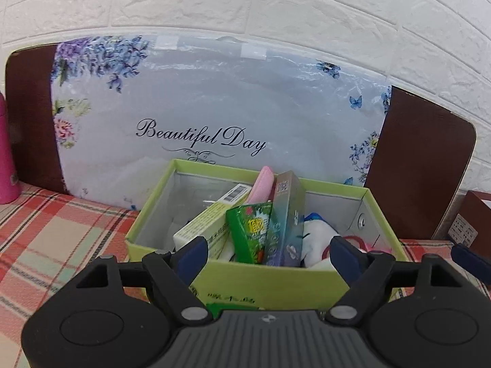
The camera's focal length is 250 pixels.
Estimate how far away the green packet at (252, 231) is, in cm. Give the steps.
Physical span ≈ 4.0 cm
Opposite edges: (229, 230), (267, 233)
Span in pixels = √((267 - 229)² + (233 - 230)²) = 38 px
Depth = focal length × physical span / span in pixels = 250 × 4.0 / 38 = 26.3 cm
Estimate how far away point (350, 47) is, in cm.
28.7
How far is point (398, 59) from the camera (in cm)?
29.3
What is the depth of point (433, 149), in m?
0.34
